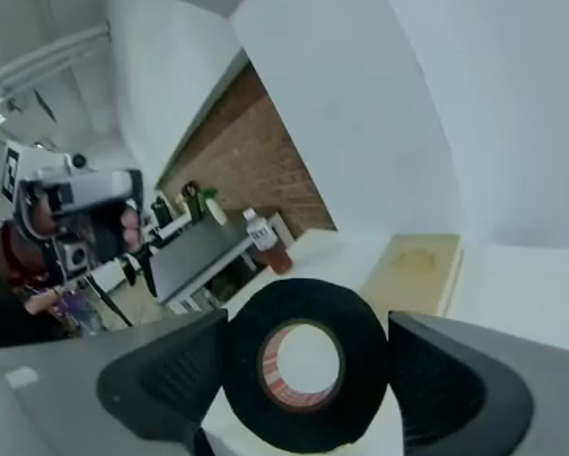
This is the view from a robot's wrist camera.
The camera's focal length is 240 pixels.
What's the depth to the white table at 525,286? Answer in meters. 0.259 meters
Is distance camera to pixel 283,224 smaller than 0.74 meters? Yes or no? no
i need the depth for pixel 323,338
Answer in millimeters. 425 millimeters
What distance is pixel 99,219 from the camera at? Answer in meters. 0.238 meters
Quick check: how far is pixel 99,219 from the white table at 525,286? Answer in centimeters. 58.7 centimeters
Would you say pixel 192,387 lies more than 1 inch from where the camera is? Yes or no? yes
